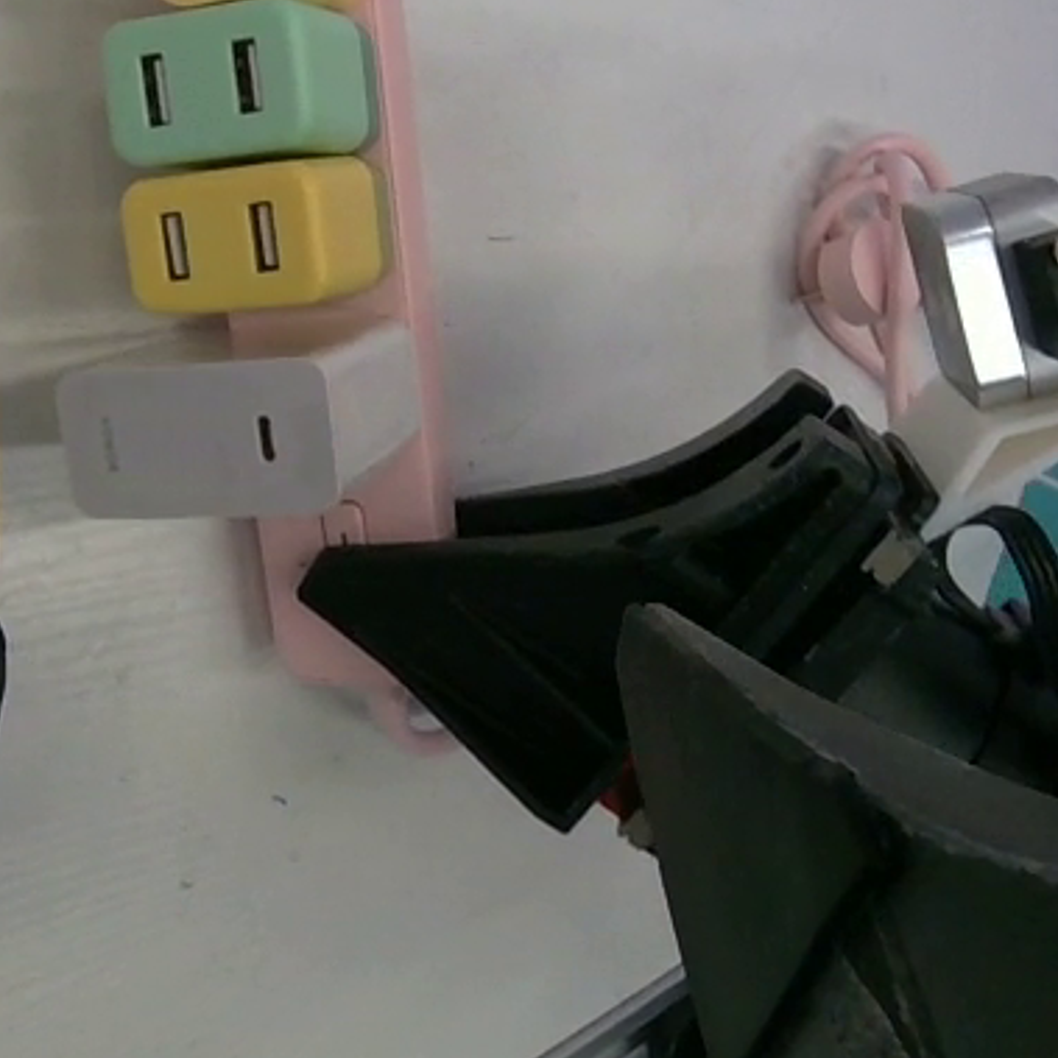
If the gripper is at the image centre, which way, right or left, must it move in the image to get away from the yellow plug at [277, 233]?
Answer: Right.
Zoomed in at the top of this image and scrolling down, which of the white charger plug at [177, 428] or the yellow plug at [277, 233] comes into view first?
Answer: The yellow plug.
If the photo is trimmed a little at a time from the top, which of the yellow plug at [277, 233] or the white charger plug at [177, 428] gets cut off first?
Answer: The yellow plug.
In a list sorted by increasing x-coordinate, would an object exactly at the image centre come after or before the yellow plug at [277, 233]?
Answer: After.
